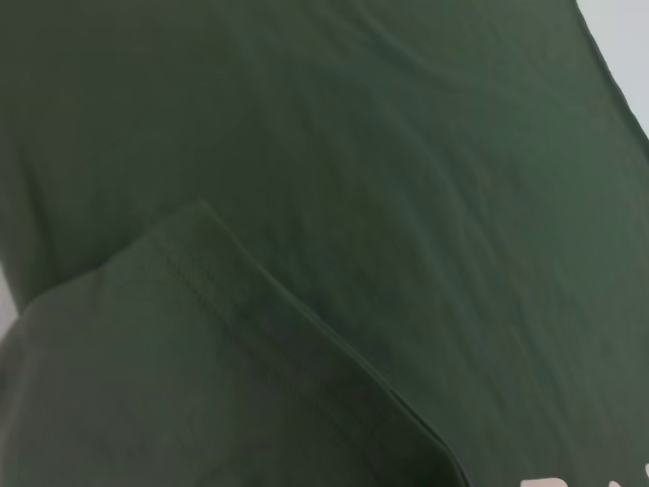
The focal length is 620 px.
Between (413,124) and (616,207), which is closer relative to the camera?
(413,124)

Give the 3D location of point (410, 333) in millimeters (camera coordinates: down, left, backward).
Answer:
(40, -43, -289)

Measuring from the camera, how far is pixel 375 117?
0.356 metres

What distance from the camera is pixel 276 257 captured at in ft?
0.889

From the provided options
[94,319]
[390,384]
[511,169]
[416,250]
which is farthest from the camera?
[511,169]

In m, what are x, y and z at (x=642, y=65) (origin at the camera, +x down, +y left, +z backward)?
(-0.178, -0.317, -0.610)

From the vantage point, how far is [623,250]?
42.3 centimetres

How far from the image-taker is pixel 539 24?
53.1 cm

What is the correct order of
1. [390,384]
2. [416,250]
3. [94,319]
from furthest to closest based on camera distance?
[416,250], [390,384], [94,319]

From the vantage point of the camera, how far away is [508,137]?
419mm

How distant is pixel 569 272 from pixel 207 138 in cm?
23.4

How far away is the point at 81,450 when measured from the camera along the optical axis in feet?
0.644

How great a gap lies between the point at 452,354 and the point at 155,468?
0.497 feet

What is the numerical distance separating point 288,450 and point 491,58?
0.344 m

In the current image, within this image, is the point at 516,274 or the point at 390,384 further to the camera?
the point at 516,274

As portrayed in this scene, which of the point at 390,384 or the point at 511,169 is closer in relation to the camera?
the point at 390,384

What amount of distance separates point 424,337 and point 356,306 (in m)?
0.038

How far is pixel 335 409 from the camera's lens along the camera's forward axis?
0.249 m

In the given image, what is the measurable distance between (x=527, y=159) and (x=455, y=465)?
230 millimetres

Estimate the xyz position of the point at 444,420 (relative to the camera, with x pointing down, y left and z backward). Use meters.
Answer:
(0.077, -0.056, -0.275)

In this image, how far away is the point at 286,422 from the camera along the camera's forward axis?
0.773 feet

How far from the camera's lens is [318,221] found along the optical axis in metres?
0.295

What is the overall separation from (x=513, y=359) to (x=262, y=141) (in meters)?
0.168
